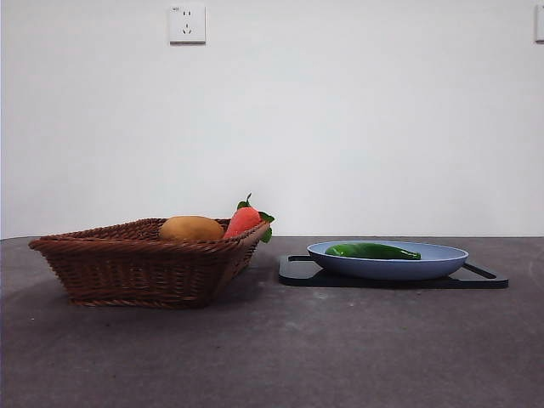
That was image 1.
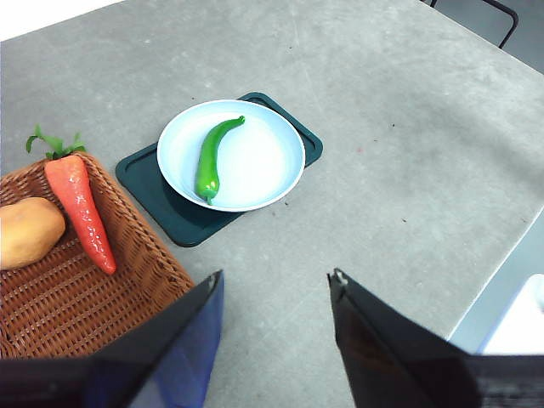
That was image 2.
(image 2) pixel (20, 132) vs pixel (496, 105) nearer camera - pixel (20, 132)
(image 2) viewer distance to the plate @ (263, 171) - 54 cm
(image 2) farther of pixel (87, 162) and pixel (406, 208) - pixel (406, 208)
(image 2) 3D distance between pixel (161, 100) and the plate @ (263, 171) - 21 cm
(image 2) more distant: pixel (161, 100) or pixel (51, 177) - pixel (161, 100)
